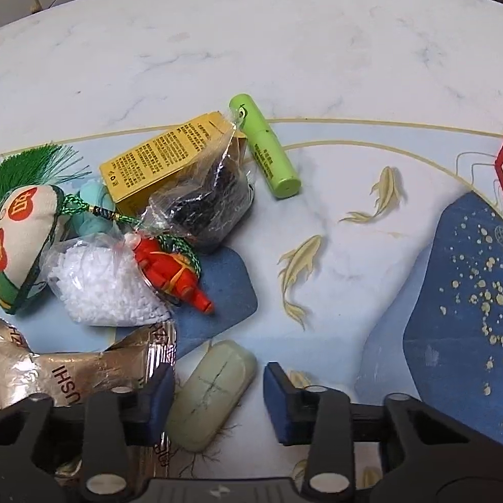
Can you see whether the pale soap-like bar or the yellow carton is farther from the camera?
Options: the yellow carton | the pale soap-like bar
the yellow carton
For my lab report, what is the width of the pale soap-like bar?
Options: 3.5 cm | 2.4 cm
2.4 cm
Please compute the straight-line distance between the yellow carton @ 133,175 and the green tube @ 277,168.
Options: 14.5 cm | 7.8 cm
7.8 cm
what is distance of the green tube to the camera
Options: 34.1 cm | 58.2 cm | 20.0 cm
20.0 cm
